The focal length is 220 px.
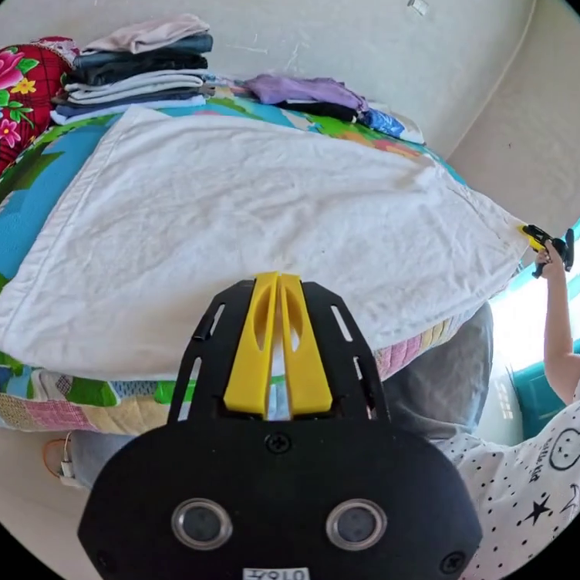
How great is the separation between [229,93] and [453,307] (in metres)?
0.804

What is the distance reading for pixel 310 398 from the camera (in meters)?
0.065

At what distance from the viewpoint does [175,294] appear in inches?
6.39

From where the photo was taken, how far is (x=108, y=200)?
6.89 inches

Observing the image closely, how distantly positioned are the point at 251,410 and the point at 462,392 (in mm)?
557

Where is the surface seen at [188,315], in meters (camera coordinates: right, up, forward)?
(-0.079, -0.021, 0.159)

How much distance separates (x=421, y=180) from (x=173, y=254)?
502mm

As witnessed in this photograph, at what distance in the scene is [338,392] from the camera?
0.067 metres

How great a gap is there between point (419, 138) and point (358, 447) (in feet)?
3.728

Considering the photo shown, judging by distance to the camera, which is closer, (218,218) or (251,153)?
(218,218)

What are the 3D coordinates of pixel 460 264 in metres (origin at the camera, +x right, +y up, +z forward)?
(0.292, 0.036, 0.304)

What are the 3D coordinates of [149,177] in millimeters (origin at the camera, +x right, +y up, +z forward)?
(-170, 132, 207)

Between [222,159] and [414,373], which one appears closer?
[222,159]

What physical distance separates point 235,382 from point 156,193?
0.751 ft

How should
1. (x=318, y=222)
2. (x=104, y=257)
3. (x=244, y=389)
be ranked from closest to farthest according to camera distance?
(x=244, y=389) < (x=104, y=257) < (x=318, y=222)

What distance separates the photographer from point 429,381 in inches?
17.47

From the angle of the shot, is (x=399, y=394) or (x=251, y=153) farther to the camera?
(x=399, y=394)

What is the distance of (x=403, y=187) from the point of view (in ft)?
1.170

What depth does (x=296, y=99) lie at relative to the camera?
1.616 ft

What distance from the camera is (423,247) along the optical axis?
0.967 ft

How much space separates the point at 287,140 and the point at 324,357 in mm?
377

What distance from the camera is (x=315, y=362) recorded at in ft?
0.250

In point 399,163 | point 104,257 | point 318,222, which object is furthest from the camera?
point 399,163
